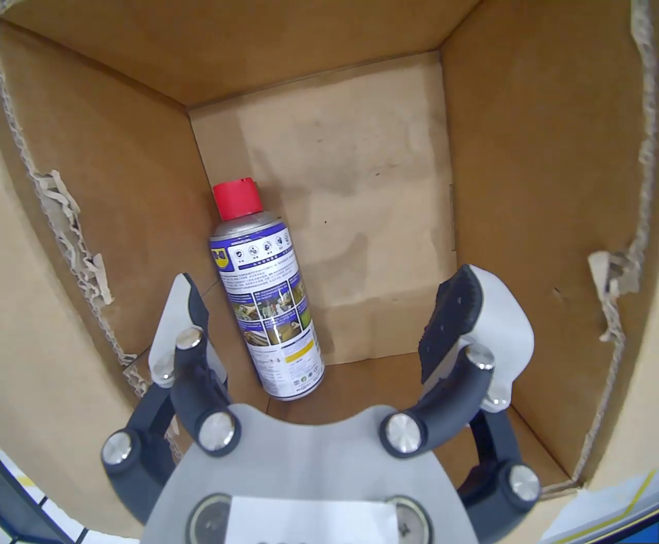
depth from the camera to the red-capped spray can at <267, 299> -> approx. 19.1 centimeters
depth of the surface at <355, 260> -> approx. 24.9 centimeters
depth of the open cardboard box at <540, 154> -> approx. 12.4 centimeters
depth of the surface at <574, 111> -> approx. 9.9 centimeters
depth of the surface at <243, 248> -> approx. 17.8 centimeters
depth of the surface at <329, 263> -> approx. 24.9 centimeters
